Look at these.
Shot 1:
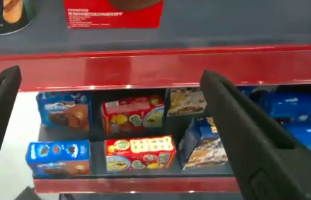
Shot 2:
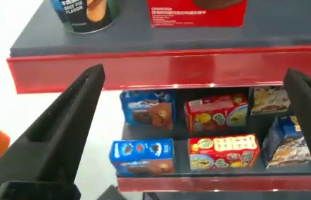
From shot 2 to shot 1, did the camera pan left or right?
right
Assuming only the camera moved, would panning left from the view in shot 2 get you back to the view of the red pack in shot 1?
no
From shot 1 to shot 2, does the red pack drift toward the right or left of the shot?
right
